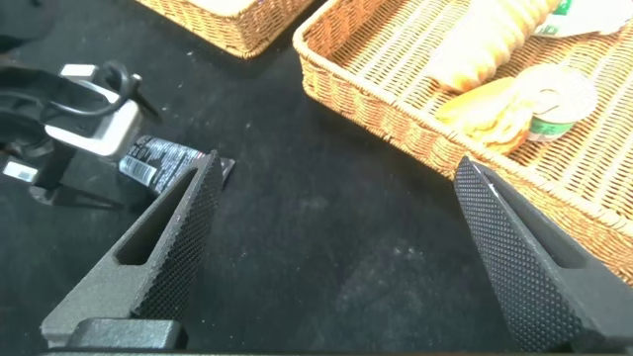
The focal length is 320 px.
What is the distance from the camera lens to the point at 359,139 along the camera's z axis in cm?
34.4

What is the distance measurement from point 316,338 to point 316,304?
1.08 inches

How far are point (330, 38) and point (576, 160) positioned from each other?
0.280 metres

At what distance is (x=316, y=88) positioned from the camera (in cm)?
35.5

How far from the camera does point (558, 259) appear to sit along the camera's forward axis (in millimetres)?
84

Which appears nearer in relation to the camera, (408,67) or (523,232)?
(523,232)

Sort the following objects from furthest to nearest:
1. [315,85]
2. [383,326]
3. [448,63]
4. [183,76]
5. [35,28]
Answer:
[35,28] > [183,76] > [315,85] > [448,63] > [383,326]

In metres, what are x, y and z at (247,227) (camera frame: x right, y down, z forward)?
(-0.066, 0.046, 0.318)

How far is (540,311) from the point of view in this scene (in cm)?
7.8

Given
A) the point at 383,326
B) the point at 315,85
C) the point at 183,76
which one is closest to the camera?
the point at 383,326

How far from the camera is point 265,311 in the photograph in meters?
0.282

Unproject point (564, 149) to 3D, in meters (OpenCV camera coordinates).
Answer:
(0.241, -0.030, 0.307)

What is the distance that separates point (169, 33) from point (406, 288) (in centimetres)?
45.5

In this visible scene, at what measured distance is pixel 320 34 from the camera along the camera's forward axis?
34.9 centimetres

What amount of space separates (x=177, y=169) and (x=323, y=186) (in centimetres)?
15.3

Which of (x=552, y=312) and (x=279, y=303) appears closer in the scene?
(x=552, y=312)

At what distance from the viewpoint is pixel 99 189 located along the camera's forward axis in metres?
0.358

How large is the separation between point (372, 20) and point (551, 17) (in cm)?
19.4

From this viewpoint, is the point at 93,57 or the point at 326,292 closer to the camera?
the point at 326,292

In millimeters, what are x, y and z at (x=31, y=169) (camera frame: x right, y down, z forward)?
(-220, -9, 247)

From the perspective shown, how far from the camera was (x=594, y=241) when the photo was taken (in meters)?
0.244

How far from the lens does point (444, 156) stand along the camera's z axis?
28.9 centimetres

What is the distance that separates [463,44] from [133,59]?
0.420m
